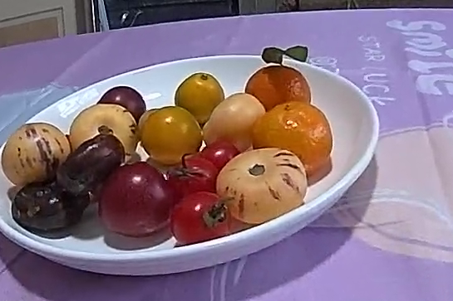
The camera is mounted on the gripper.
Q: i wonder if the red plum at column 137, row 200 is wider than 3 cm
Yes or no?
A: yes
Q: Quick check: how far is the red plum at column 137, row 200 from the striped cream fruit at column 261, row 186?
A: around 6.5 cm
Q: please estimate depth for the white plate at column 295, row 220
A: around 23.3 cm
